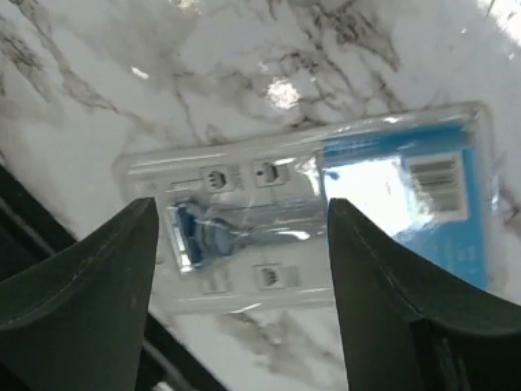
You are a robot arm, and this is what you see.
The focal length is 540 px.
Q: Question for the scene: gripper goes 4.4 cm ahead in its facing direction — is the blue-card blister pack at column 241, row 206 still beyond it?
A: Yes.
